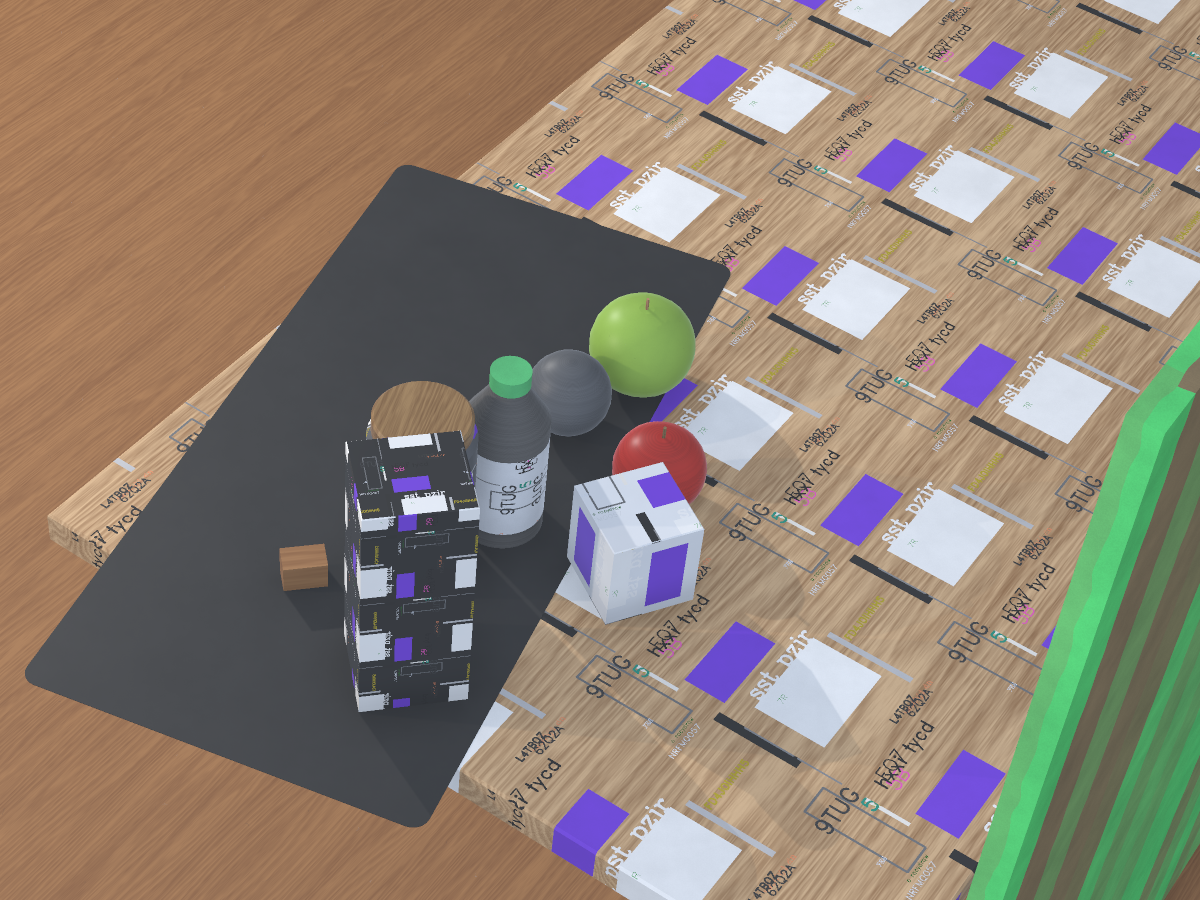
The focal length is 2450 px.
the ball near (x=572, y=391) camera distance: 1.85 metres
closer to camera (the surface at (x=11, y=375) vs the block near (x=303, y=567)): the block near (x=303, y=567)
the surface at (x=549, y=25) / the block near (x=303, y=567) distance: 1.66 metres
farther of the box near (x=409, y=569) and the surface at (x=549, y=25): the surface at (x=549, y=25)
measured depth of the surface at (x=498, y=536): 1.81 metres
